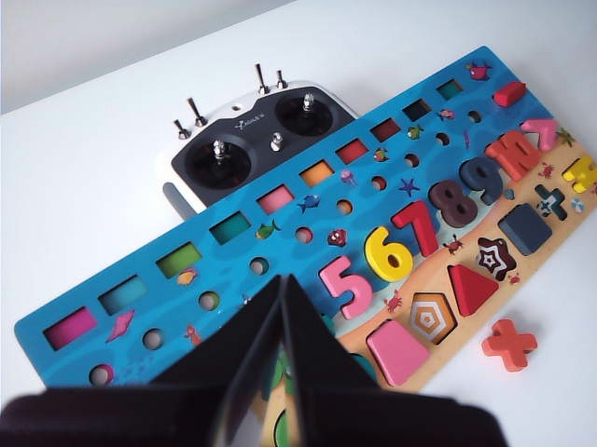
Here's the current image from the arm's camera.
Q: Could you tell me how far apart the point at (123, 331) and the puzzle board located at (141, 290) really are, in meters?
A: Close to 0.027 meters.
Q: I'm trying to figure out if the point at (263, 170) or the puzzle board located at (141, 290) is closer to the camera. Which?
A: It's the puzzle board located at (141, 290).
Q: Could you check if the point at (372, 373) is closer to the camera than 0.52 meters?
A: yes
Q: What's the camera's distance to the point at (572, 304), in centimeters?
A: It's roughly 35.3 centimeters from the lens.
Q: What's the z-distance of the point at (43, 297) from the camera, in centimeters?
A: Around 33.2 centimeters.
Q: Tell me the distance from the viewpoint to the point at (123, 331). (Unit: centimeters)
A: Maybe 24.3 centimeters.
